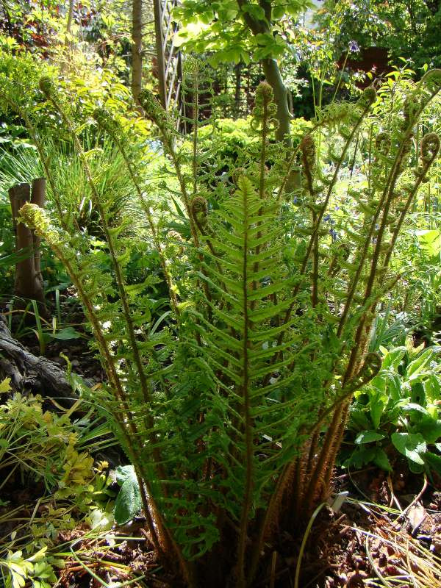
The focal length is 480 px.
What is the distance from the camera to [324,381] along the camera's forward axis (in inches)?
38.1

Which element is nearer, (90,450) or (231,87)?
(90,450)

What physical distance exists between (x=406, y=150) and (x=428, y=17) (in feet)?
51.3

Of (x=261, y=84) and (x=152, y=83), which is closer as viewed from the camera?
(x=261, y=84)

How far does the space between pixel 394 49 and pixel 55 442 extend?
14589mm

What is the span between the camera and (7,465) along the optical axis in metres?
1.52

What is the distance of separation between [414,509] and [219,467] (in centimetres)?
72

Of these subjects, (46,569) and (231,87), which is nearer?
(46,569)

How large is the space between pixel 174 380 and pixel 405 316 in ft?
5.43

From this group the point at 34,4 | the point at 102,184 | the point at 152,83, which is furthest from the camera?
the point at 152,83

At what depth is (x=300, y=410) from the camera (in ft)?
2.71

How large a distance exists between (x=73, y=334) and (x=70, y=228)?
4.45 feet

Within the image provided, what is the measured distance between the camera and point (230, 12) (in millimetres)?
3381

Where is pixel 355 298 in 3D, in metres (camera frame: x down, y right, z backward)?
(0.01, 0.28, -0.99)

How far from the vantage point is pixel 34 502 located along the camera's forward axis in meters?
1.46

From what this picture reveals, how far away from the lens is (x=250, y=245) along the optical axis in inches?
25.0

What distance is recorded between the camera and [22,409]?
4.66 ft

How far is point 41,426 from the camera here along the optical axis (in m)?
1.44

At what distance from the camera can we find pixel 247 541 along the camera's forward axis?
106 centimetres

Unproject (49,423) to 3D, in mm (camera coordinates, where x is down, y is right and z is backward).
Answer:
(385, -507, -1425)

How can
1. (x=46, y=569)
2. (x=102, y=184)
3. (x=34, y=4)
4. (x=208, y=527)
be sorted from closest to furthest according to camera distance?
(x=208, y=527) → (x=46, y=569) → (x=102, y=184) → (x=34, y=4)

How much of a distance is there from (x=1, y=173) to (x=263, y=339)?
13.0 feet

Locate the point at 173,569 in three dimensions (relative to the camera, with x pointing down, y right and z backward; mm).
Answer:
(606, -103, -1059)
